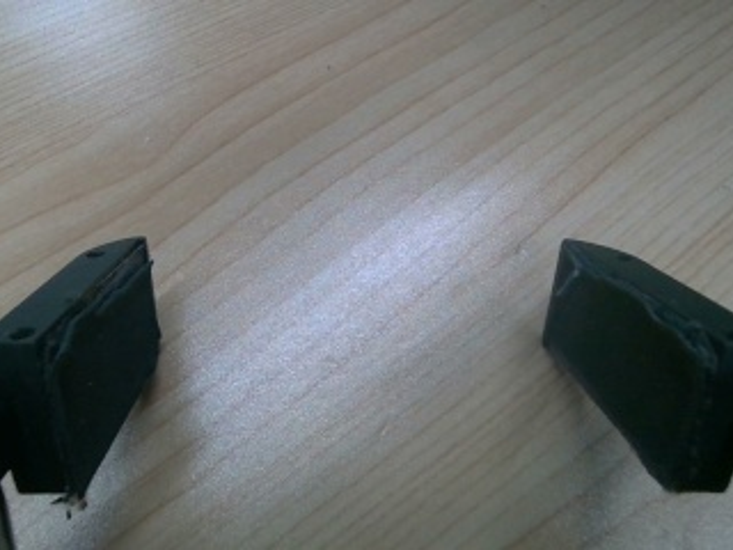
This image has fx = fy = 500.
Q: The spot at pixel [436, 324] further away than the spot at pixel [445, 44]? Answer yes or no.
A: no
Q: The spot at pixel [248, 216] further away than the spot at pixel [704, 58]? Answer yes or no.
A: no
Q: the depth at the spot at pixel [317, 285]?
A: 0.110 meters
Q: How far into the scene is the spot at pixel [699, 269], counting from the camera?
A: 0.121 meters
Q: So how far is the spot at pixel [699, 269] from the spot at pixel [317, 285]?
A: 0.088 meters
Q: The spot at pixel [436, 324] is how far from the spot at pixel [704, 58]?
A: 0.116 meters
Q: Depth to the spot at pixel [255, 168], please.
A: 0.121 meters
